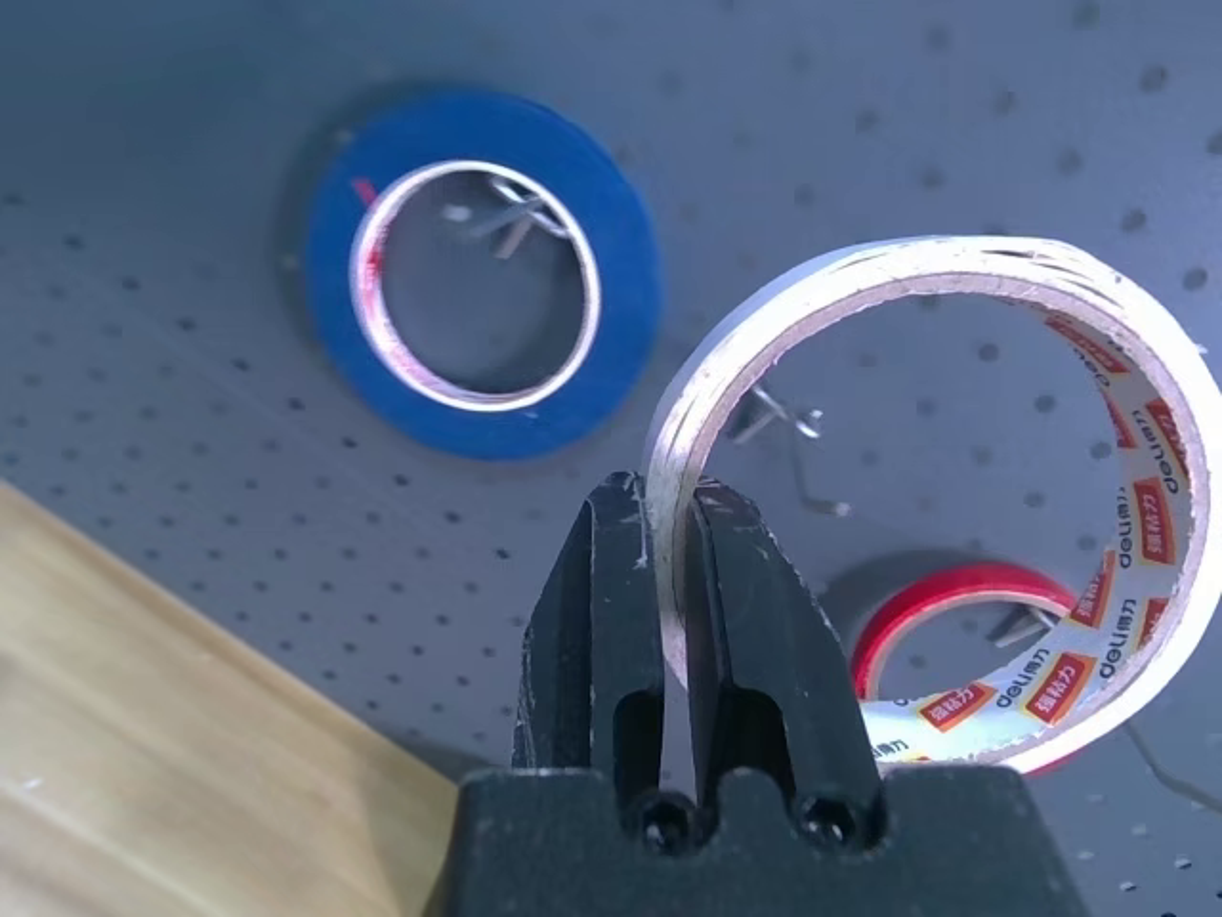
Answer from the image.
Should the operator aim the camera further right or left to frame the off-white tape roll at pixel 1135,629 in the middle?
right
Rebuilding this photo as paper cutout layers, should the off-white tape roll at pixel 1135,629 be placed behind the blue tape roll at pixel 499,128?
no
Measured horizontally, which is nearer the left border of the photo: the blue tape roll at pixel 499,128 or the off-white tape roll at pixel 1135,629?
the blue tape roll
